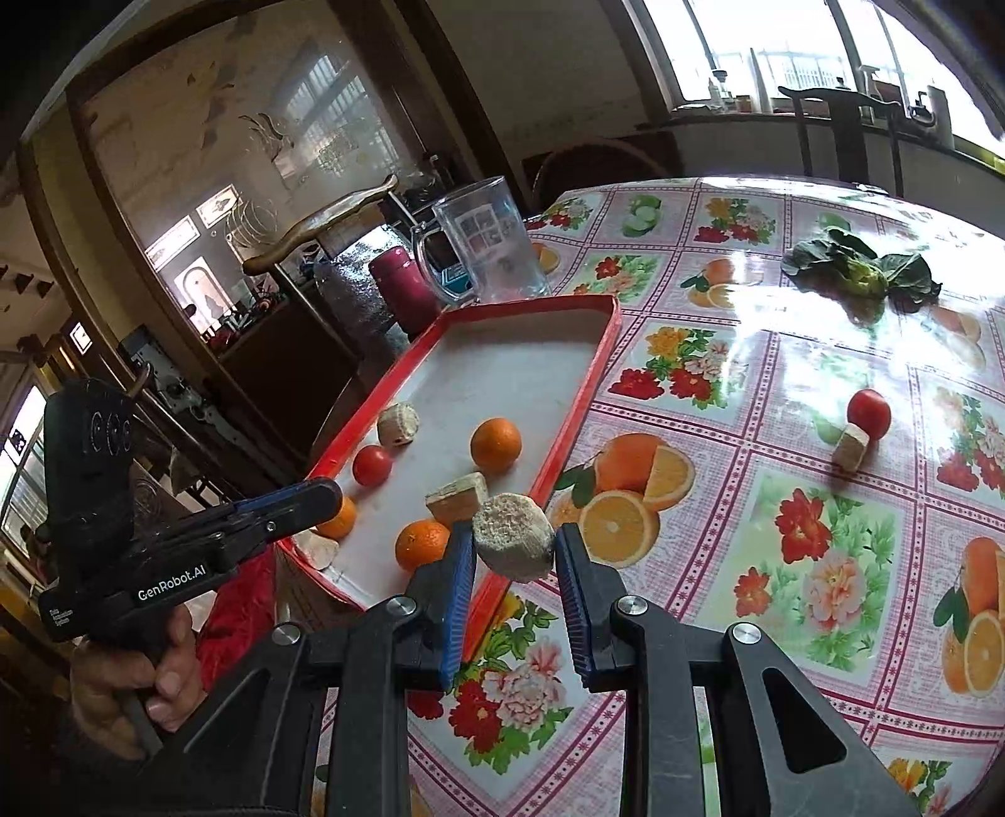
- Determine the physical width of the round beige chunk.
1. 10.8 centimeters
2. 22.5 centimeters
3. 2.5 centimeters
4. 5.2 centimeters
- 3
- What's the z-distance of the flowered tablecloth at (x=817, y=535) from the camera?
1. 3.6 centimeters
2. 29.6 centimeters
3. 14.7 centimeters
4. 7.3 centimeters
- 3
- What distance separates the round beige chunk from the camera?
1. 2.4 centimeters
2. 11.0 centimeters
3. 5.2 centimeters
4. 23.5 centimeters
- 2
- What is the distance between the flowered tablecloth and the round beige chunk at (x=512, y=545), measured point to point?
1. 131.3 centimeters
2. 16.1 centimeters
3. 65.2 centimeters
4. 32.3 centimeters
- 2
